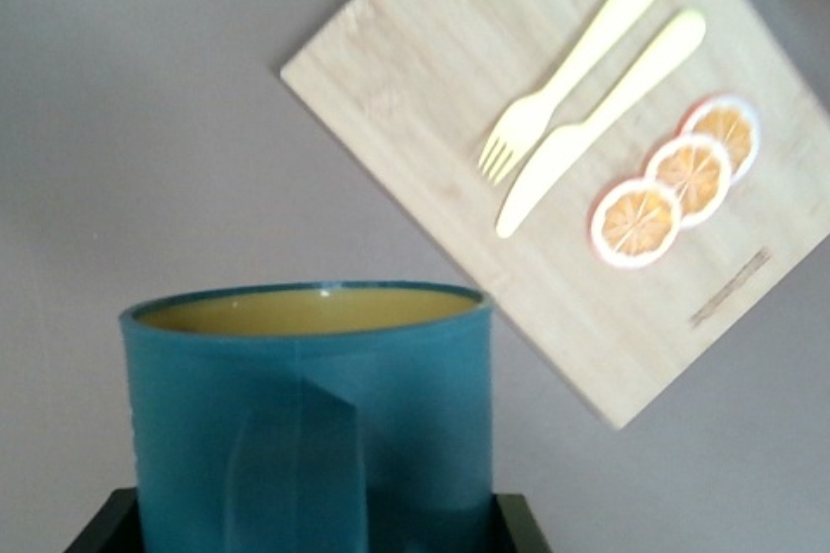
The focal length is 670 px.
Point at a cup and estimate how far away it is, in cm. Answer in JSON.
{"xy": [312, 417], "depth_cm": 10.4}
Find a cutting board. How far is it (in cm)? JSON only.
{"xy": [469, 19], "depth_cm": 38.6}
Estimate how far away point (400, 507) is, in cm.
11.3
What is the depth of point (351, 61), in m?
0.38
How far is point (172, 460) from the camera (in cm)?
11.4
